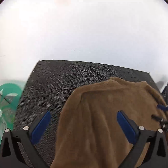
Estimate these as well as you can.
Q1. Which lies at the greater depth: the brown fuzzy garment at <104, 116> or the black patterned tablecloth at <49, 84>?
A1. The black patterned tablecloth, it's more distant.

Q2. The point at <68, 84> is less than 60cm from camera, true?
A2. yes

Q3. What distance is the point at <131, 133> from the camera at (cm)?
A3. 6.0cm.

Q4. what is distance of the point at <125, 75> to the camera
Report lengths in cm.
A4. Roughly 36.8cm.

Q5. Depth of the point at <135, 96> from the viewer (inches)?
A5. 10.4in or so.

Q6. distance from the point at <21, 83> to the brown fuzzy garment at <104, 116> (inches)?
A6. Looks like 22.1in.

